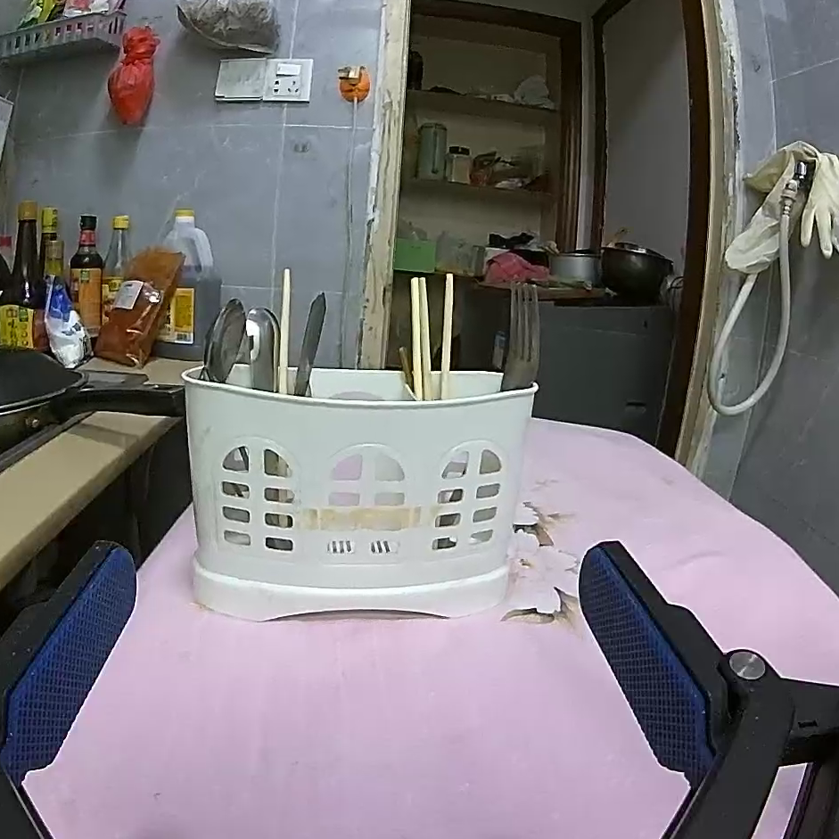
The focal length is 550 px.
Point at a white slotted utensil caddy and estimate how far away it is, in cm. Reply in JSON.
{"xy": [360, 493], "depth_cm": 26.2}
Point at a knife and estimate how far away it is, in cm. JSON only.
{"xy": [316, 328], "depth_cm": 31.6}
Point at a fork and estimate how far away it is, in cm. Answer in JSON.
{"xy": [524, 316], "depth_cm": 29.0}
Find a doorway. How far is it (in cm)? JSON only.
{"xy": [573, 203], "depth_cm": 200.3}
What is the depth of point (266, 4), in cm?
76.3
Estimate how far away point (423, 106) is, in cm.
207.3
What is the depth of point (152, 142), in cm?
88.9
